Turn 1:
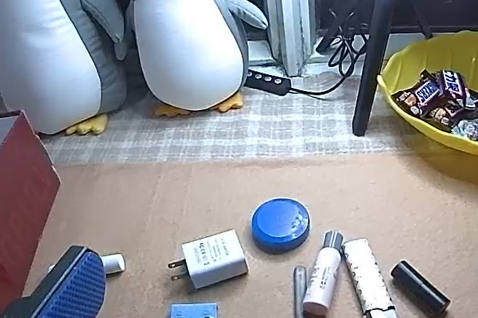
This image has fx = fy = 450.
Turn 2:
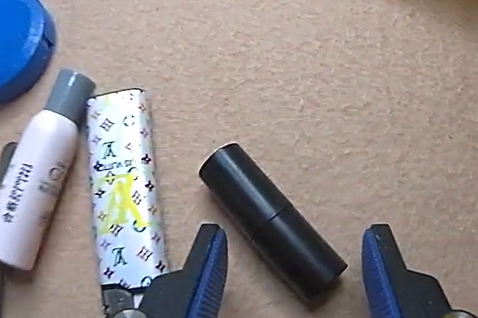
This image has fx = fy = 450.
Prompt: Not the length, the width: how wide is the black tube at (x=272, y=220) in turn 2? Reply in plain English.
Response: The black tube at (x=272, y=220) in turn 2: about 1.7 cm.

